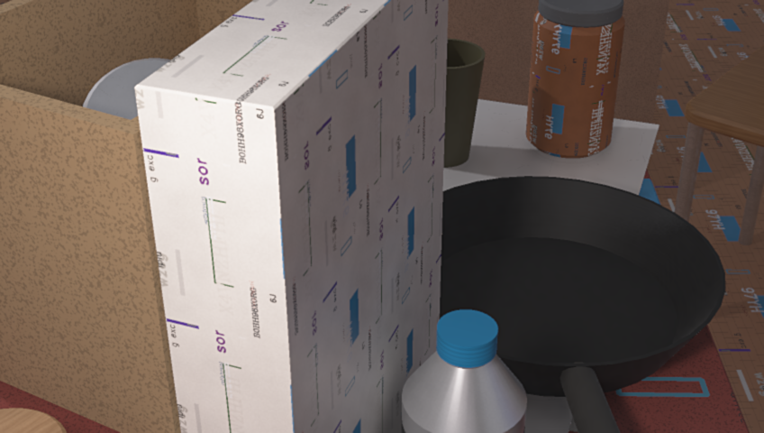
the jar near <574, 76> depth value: 935 millimeters
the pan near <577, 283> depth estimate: 805 millimeters
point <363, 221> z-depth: 472 millimeters
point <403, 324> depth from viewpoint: 563 millimeters
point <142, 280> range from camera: 593 millimeters
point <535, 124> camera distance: 981 millimeters
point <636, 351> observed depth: 736 millimeters
